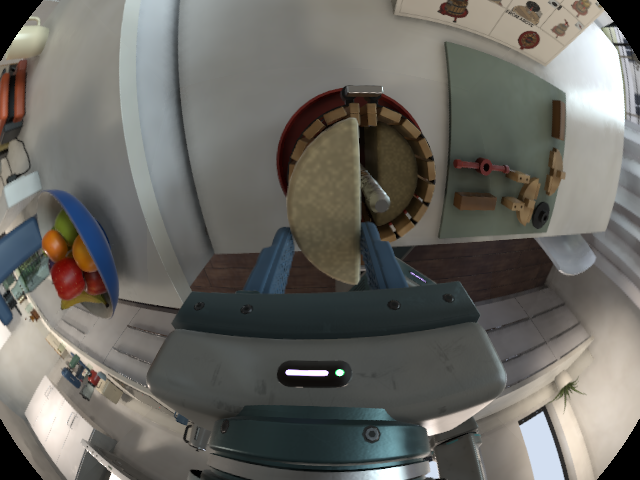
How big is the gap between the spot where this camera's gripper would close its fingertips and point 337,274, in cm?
3.1

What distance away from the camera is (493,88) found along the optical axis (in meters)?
0.271

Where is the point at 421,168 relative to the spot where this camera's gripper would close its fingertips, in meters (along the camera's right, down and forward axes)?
(0.111, -0.079, 0.060)

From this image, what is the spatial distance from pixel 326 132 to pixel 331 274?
0.335 feet

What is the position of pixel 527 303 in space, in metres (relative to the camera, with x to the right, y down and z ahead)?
(1.881, 0.576, 1.311)

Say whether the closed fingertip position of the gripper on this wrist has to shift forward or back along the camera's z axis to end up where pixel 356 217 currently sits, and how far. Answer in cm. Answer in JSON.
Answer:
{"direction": "back", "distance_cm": 1.9}

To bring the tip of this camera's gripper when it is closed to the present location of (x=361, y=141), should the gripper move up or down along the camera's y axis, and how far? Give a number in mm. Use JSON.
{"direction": "up", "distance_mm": 143}

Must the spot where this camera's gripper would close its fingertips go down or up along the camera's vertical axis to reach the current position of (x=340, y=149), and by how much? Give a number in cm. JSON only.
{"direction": "up", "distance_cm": 5.1}

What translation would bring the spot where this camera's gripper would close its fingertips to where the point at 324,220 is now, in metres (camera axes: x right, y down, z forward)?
(-0.002, -0.010, -0.018)

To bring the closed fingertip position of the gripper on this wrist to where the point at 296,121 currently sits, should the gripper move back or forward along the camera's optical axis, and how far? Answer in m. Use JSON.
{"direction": "forward", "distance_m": 0.131}

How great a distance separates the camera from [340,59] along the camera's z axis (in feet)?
0.958

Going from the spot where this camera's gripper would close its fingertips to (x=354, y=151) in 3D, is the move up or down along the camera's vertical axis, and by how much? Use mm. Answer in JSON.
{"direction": "up", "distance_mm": 50}

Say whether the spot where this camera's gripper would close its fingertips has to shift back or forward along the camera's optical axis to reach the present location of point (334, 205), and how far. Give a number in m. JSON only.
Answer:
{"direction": "back", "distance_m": 0.023}

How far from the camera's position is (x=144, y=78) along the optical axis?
220mm

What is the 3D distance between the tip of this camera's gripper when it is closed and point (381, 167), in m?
0.118

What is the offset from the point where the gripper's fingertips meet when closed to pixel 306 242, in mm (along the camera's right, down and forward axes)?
(-14, 4, -9)

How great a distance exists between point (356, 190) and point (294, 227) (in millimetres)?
48

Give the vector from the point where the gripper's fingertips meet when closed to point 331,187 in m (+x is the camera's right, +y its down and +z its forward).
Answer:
(0.002, -0.030, -0.029)

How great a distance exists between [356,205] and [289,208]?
0.144 ft

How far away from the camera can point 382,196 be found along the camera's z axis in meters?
0.153
